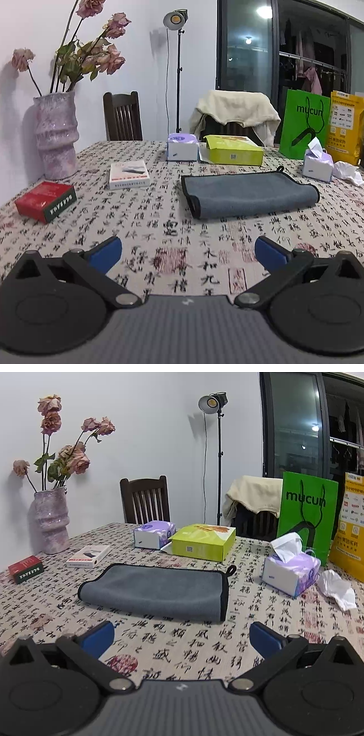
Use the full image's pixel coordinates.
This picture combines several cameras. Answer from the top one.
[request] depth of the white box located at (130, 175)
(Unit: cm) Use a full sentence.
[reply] As far as I can tell, the white box located at (130, 175) is 49.5cm from the camera.
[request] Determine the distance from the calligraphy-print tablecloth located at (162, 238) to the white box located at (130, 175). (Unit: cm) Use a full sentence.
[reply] Measured in 3D, the distance from the calligraphy-print tablecloth located at (162, 238) to the white box located at (130, 175) is 22.4cm.
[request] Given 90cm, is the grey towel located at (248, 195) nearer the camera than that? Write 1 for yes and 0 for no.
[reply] 1
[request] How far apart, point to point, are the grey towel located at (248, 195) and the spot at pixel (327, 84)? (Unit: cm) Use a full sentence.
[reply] Taking depth into account, the grey towel located at (248, 195) and the spot at pixel (327, 84) are 338.2cm apart.
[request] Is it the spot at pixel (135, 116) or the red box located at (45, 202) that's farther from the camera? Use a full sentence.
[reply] Of the spot at pixel (135, 116) and the red box located at (45, 202), the more distant from the viewpoint is the spot at pixel (135, 116).
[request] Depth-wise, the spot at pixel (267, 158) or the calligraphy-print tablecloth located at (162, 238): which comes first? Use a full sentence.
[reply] From the camera's viewpoint, the closer of the spot at pixel (267, 158) and the calligraphy-print tablecloth located at (162, 238) is the calligraphy-print tablecloth located at (162, 238).
